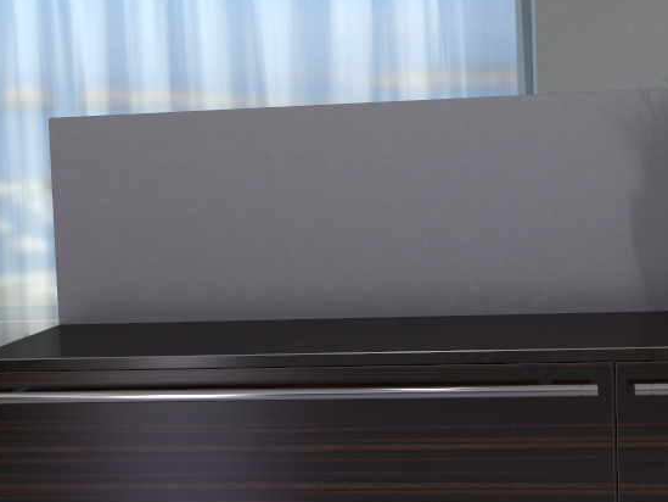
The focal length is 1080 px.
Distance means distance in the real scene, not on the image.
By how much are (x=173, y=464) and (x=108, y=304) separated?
0.58 meters

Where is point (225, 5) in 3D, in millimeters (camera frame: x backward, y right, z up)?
(-5174, -522, 1179)

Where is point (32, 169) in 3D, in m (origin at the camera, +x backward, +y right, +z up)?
(-5.35, -1.51, 0.40)

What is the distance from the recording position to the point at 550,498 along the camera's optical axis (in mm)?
1775

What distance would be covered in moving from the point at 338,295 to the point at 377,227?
0.16 meters

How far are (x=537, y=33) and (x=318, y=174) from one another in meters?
3.03

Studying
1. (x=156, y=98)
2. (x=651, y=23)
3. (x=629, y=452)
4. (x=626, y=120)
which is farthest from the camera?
(x=156, y=98)

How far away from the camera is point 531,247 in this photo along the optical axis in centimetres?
222

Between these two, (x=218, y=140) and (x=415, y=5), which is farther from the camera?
(x=415, y=5)

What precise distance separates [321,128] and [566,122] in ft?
1.63

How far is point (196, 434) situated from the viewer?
1.83m

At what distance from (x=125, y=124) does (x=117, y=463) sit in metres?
0.78

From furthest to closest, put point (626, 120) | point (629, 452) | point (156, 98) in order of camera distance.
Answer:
point (156, 98) → point (626, 120) → point (629, 452)

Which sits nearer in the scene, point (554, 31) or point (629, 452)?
point (629, 452)

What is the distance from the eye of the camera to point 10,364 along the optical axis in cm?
185

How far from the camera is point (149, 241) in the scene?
230 cm

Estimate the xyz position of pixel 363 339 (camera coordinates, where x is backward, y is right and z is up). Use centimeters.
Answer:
(-194, 5, -16)

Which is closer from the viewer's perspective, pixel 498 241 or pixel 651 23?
pixel 498 241

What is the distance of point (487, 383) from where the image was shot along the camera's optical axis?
5.82 ft

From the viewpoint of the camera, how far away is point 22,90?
535 cm

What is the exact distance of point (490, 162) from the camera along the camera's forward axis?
2.22 m

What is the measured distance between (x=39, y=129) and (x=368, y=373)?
153 inches

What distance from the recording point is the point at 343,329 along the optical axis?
2.08 meters
